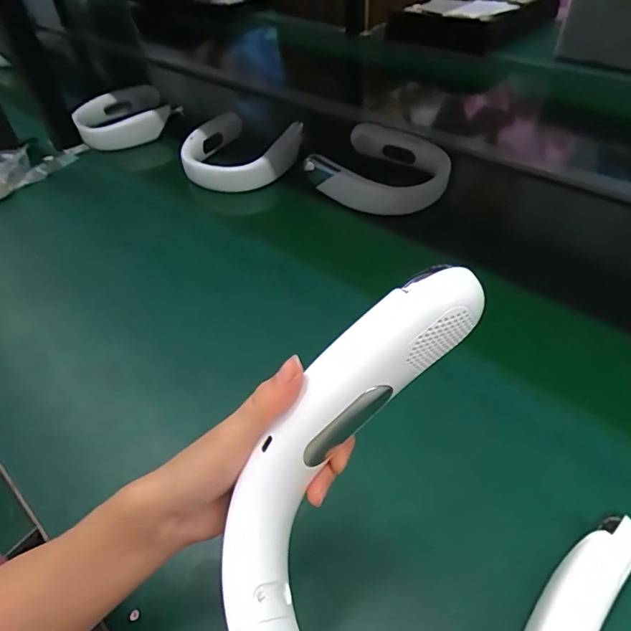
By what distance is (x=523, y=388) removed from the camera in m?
0.477

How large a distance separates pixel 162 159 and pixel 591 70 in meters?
1.019

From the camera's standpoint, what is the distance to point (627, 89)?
43.11 inches

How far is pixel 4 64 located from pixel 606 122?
162.6cm

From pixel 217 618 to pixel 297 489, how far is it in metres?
0.170

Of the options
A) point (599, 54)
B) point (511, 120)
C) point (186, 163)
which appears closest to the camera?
point (186, 163)

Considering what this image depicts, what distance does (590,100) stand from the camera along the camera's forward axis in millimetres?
1184

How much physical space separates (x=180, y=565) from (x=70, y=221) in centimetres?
55.0

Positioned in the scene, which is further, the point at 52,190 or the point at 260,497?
the point at 52,190

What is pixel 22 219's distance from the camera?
73.2 cm

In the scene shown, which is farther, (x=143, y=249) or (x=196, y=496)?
(x=143, y=249)

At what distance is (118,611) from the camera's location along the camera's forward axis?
0.333 metres

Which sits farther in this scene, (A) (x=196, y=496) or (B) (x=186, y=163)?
(B) (x=186, y=163)

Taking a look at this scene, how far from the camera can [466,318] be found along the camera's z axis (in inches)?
9.17

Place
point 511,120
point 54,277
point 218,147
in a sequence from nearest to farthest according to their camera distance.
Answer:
point 54,277 → point 218,147 → point 511,120

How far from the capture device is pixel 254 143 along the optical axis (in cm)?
88.1

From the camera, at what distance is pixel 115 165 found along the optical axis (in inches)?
34.60

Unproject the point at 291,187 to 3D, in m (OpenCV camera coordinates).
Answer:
(-0.041, -0.217, 0.783)

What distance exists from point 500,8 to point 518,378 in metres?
1.160

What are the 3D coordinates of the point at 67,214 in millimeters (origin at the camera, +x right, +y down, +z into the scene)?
(-387, -157, 718)

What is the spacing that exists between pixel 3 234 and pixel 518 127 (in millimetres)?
1583

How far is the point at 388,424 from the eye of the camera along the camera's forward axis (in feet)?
1.612

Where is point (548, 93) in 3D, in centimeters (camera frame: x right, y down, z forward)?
(63.0, -60.1, 125.1)
